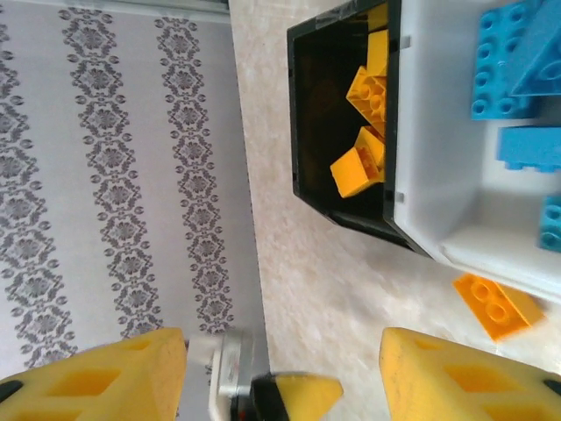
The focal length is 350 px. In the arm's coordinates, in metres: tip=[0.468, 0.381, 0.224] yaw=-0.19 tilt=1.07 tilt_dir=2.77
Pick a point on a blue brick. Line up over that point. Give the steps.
Blue brick: pixel (550, 221)
Where the gripper would land: right of the image
Error right in the image ≈ -0.016 m
Error up in the image ≈ 0.001 m
Image right, in the arm's axes = (cos(yaw), sin(yaw)) = (cos(-0.19), sin(-0.19)) = (0.982, -0.189)
Image up, in the arm's axes = (-sin(yaw), cos(yaw)) = (0.189, 0.982)
Move = error right · image right + error up · image up = -0.016 · (0.982, -0.189) + 0.001 · (0.189, 0.982) = (-0.016, 0.004) m
New position = tip + move = (0.468, 0.381) + (-0.016, 0.004) = (0.452, 0.385) m
Distance to move = √((-0.016)² + 0.004²) = 0.016 m
Lined up before moving (within 0.02 m)? 0.016 < 0.02, so yes
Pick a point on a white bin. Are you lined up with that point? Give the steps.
White bin: pixel (470, 210)
Where the gripper would land: right of the image
Error right in the image ≈ -0.060 m
Error up in the image ≈ -0.002 m
Image right, in the arm's axes = (cos(yaw), sin(yaw)) = (cos(-0.19), sin(-0.19)) = (0.982, -0.189)
Image up, in the arm's axes = (-sin(yaw), cos(yaw)) = (0.189, 0.982)
Move = error right · image right + error up · image up = -0.060 · (0.982, -0.189) + (-0.002) · (0.189, 0.982) = (-0.059, 0.009) m
New position = tip + move = (0.468, 0.381) + (-0.059, 0.009) = (0.409, 0.390) m
Distance to move = √((-0.059)² + 0.009²) = 0.060 m
Lined up (within 0.02 m)? 0.060 ≥ 0.02, so no
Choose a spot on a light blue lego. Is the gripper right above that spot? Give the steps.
Light blue lego: pixel (532, 146)
Where the gripper would land: right of the image
Error right in the image ≈ -0.029 m
Error up in the image ≈ 0.042 m
Image right, in the arm's axes = (cos(yaw), sin(yaw)) = (cos(-0.19), sin(-0.19)) = (0.982, -0.189)
Image up, in the arm's axes = (-sin(yaw), cos(yaw)) = (0.189, 0.982)
Move = error right · image right + error up · image up = -0.029 · (0.982, -0.189) + 0.042 · (0.189, 0.982) = (-0.021, 0.047) m
New position = tip + move = (0.468, 0.381) + (-0.021, 0.047) = (0.447, 0.428) m
Distance to move = √((-0.021)² + 0.047²) = 0.051 m
Lined up (within 0.02 m)? 0.051 ≥ 0.02, so no
